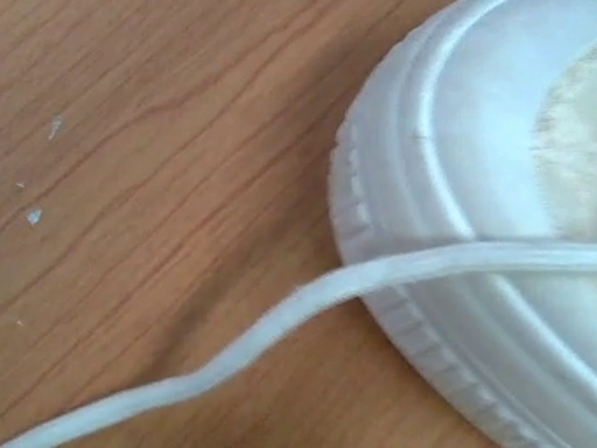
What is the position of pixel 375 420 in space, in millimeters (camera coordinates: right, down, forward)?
(17, 42, 146)

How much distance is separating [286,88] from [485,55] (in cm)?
6.8

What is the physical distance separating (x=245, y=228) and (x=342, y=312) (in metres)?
0.030

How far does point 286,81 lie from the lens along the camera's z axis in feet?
0.583

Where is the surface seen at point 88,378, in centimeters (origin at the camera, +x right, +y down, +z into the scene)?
(-4.7, 3.4, 15.0)

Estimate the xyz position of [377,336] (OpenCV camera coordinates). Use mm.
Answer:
(18, 25, 153)

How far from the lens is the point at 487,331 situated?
11.4cm

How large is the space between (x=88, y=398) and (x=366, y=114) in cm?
8.5

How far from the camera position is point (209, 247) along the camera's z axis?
16.1cm

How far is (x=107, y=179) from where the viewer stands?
0.168 meters

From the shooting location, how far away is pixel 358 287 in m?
0.116

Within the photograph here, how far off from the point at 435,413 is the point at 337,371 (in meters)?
0.023

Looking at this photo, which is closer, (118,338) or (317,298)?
(317,298)

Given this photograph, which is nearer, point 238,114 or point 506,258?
point 506,258

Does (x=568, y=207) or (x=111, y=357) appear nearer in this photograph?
(x=568, y=207)

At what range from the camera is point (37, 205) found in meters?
0.165

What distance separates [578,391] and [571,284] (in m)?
0.017

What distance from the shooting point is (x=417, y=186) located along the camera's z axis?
0.381ft

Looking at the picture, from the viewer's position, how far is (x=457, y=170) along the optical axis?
0.113 m

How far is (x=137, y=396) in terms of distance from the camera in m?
0.142

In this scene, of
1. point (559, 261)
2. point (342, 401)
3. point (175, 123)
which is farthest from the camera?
point (175, 123)

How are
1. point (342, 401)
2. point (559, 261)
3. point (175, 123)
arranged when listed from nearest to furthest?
1. point (559, 261)
2. point (342, 401)
3. point (175, 123)

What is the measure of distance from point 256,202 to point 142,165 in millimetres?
30
